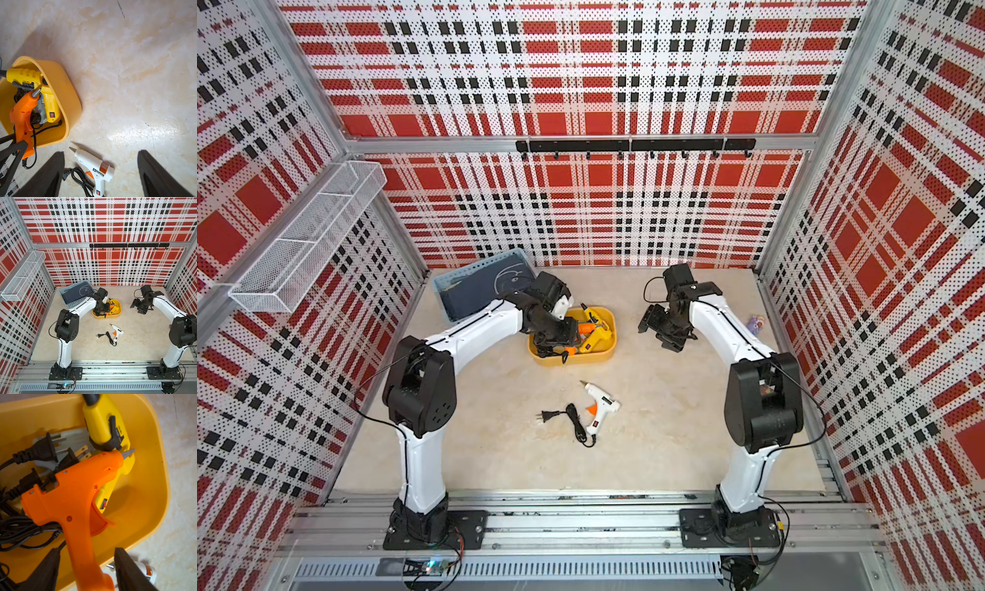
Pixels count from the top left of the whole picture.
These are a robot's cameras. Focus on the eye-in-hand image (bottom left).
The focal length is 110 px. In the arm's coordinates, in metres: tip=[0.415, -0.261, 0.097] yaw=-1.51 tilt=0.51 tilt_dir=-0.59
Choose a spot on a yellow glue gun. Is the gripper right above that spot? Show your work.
Yellow glue gun: at (102, 428)
Spot straight below the gripper: (86, 553)
Offset right in the image ≈ 0.024 m
Offset up in the image ≈ 0.108 m
Image right, in the arm's axes = (cos(yaw), sin(yaw)) = (cos(-1.51), sin(-1.51)) = (0.061, -0.998)
Image up, in the arm's axes = (-sin(yaw), cos(yaw)) = (0.998, 0.061)
Move = offset right · image right + offset up · image up = 0.024 · (0.061, -0.998) + 0.108 · (0.998, 0.061) = (0.109, -0.017) m
New position = tip + move = (0.415, -0.261) + (0.109, -0.017) = (0.524, -0.278) m
Distance to move = √(0.109² + (-0.017)²) = 0.110 m
Lined up (within 0.02 m)? 0.110 ≥ 0.02, so no
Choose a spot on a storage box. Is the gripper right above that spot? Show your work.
Storage box: at (154, 479)
Spot straight below the gripper: (86, 553)
Offset right in the image ≈ 0.112 m
Offset up in the image ≈ 0.062 m
Image right, in the arm's axes = (cos(yaw), sin(yaw)) = (cos(-1.51), sin(-1.51)) = (0.061, -0.998)
Image up, in the arm's axes = (-sin(yaw), cos(yaw)) = (0.998, 0.061)
Move = offset right · image right + offset up · image up = 0.112 · (0.061, -0.998) + 0.062 · (0.998, 0.061) = (0.069, -0.108) m
New position = tip + move = (0.415, -0.261) + (0.069, -0.108) = (0.484, -0.369) m
Distance to move = √(0.069² + (-0.108)²) = 0.128 m
Lined up (within 0.02 m)? 0.128 ≥ 0.02, so no
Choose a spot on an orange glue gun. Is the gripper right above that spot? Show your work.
Orange glue gun: at (74, 496)
Spot straight below the gripper: (86, 553)
Offset right in the image ≈ -0.009 m
Offset up in the image ≈ 0.047 m
Image right, in the arm's axes = (cos(yaw), sin(yaw)) = (cos(-1.51), sin(-1.51)) = (0.061, -0.998)
Image up, in the arm's axes = (-sin(yaw), cos(yaw)) = (0.998, 0.061)
Move = offset right · image right + offset up · image up = -0.009 · (0.061, -0.998) + 0.047 · (0.998, 0.061) = (0.046, 0.012) m
New position = tip + move = (0.415, -0.261) + (0.046, 0.012) = (0.461, -0.249) m
Distance to move = √(0.046² + 0.012²) = 0.048 m
Lined up (within 0.02 m)? 0.048 ≥ 0.02, so no
